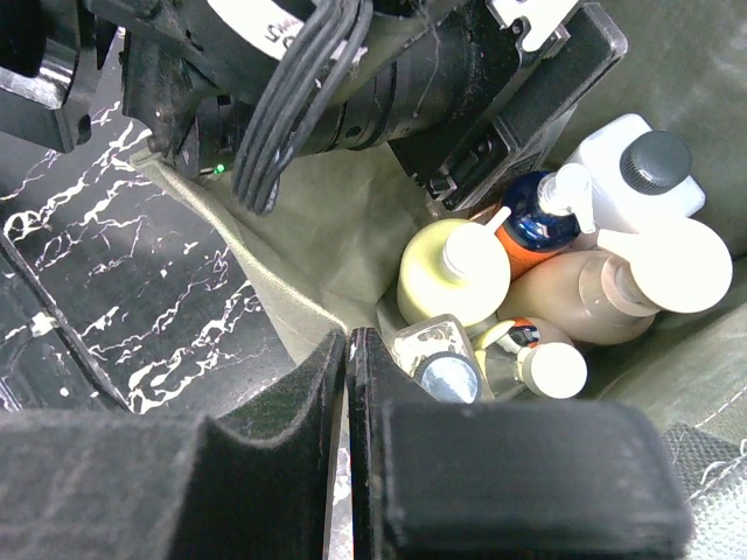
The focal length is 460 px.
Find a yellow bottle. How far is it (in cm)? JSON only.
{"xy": [455, 271], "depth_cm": 27.0}
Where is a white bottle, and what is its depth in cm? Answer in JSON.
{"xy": [639, 166], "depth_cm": 26.1}
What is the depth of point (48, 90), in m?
0.109
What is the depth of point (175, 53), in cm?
11.0
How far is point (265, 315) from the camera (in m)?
0.425
